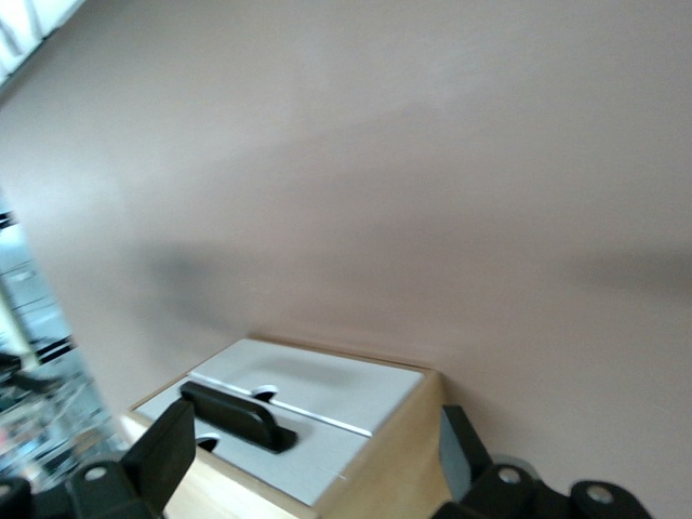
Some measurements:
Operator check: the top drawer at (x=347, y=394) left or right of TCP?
right

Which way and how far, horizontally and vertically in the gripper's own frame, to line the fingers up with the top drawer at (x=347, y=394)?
right 0.5 in; down 4.5 in

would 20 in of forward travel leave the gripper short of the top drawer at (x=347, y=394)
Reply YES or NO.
NO

